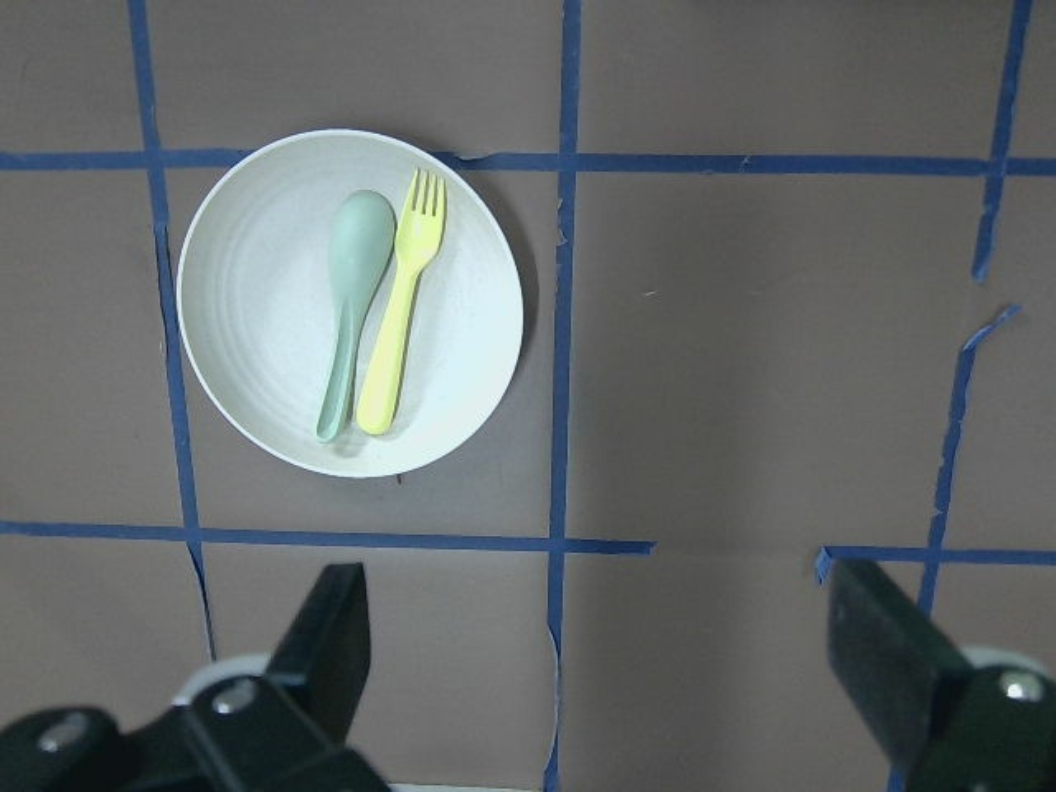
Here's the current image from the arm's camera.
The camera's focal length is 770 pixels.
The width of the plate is 199 mm.
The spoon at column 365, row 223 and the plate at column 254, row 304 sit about 88 mm from each other.
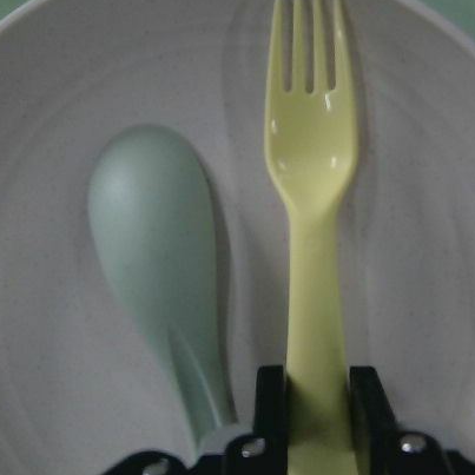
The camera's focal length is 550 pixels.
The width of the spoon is 30 mm.
